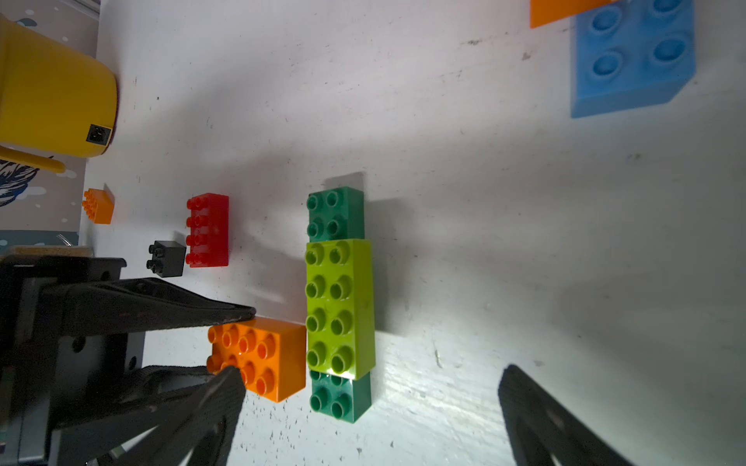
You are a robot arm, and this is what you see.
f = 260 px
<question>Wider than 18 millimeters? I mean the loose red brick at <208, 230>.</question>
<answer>Yep</answer>
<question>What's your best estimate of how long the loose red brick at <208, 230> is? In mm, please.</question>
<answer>62 millimeters</answer>
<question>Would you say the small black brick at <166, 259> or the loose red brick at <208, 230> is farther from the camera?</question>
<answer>The small black brick</answer>
